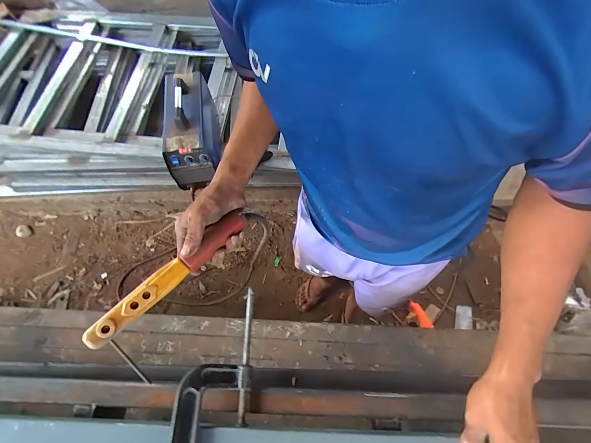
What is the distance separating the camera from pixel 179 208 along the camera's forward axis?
1601mm

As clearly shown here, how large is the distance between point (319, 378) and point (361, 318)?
86.1 centimetres

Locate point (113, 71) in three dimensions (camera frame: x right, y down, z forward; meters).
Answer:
(-0.986, -0.811, 1.579)

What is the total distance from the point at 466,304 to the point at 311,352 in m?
1.020

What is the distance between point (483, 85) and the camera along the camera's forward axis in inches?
7.31

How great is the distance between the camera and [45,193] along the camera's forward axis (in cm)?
145.1

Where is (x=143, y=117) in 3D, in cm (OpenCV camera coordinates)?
(-72.1, -49.2, 138.3)

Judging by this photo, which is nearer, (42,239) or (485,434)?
(485,434)

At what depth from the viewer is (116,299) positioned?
4.649 feet

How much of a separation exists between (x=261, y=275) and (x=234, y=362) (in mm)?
809

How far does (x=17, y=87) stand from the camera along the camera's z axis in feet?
5.128

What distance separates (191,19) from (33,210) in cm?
135.5

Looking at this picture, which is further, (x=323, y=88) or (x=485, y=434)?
(x=485, y=434)

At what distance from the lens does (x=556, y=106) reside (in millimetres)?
184

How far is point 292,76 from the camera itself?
0.258 m

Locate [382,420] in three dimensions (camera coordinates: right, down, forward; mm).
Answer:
(146, 336, 494)

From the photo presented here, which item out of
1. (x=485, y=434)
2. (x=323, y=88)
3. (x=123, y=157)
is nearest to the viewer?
(x=323, y=88)

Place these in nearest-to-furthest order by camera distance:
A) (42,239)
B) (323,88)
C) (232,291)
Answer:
(323,88), (232,291), (42,239)

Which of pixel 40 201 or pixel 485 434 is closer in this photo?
pixel 485 434

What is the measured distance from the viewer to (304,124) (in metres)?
0.294

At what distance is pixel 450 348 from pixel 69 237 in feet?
5.919

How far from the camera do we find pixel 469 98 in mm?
194

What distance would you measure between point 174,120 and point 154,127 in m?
0.884
